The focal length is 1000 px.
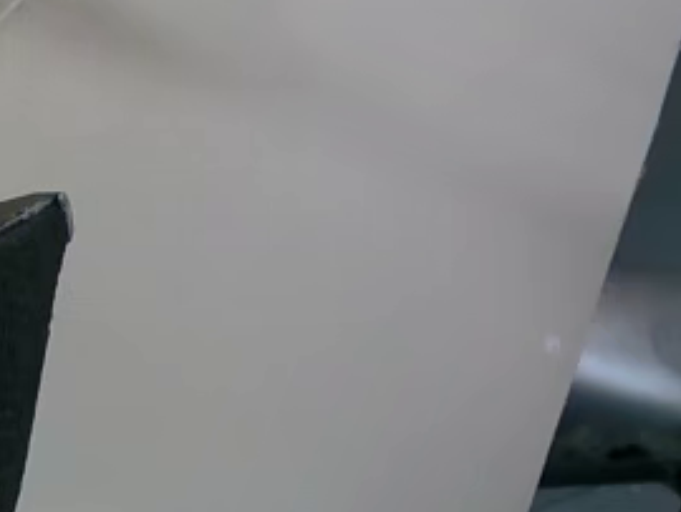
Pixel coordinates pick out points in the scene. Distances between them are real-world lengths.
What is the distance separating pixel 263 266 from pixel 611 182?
121mm

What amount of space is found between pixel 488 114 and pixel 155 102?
103 millimetres

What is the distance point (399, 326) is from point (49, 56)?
11.7 cm

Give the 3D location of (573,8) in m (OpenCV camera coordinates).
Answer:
(0.082, -0.087, 0.340)

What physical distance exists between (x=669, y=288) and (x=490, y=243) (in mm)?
233

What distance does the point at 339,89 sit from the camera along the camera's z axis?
28.8cm

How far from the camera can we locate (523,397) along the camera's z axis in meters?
0.264

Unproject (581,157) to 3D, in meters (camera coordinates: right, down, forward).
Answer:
(0.076, -0.032, 0.311)

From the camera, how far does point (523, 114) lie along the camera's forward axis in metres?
0.309

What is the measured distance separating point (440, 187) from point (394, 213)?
0.018 metres

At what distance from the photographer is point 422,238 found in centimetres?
27.5

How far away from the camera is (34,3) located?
264mm

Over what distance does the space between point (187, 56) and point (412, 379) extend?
0.354 feet

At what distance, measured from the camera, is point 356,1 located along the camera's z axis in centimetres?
30.6

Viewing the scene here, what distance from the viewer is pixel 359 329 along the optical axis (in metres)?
0.255

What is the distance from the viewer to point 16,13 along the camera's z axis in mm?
261

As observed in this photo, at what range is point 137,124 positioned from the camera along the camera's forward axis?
26.0 cm

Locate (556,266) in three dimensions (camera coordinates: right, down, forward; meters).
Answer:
(0.062, 0.002, 0.288)
